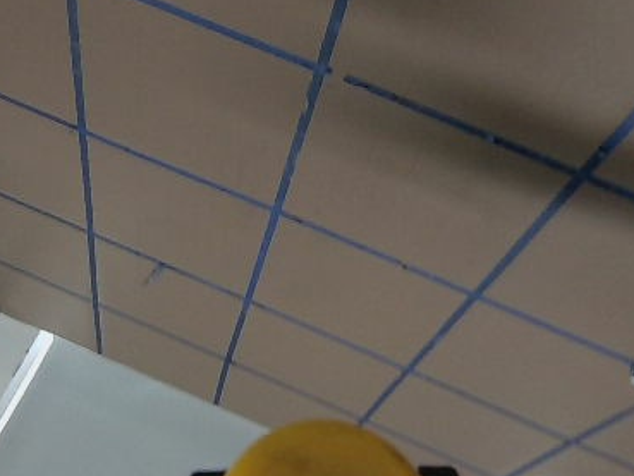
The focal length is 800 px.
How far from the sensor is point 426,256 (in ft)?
2.860

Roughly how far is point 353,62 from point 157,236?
459mm

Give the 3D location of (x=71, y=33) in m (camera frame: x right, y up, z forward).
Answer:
(-0.238, 0.198, 0.759)

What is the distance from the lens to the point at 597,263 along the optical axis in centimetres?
78.4

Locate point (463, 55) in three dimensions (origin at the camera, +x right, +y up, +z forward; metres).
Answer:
(0.113, 0.142, 0.629)

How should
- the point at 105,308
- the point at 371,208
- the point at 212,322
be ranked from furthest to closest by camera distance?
1. the point at 105,308
2. the point at 212,322
3. the point at 371,208

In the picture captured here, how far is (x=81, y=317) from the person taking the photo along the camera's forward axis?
4.505 feet

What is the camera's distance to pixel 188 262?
41.96 inches

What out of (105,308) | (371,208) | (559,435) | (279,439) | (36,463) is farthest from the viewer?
(36,463)

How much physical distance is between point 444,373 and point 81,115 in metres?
0.575

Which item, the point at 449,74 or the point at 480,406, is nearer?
the point at 449,74

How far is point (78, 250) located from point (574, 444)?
0.750 meters

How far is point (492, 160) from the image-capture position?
2.345 feet

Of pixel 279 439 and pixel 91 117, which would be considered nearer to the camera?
pixel 279 439

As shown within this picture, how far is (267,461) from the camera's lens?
139 mm

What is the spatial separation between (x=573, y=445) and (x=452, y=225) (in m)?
0.487

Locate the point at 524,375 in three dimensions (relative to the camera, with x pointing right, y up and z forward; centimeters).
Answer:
(25.7, -17.0, 101.4)

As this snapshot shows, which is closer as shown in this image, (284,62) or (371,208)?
(284,62)

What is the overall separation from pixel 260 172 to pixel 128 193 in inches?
8.56

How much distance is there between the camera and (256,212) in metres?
0.910

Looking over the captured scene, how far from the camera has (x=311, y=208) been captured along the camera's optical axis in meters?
0.867

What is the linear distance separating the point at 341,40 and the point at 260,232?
1.117ft

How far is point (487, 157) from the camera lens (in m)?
0.713
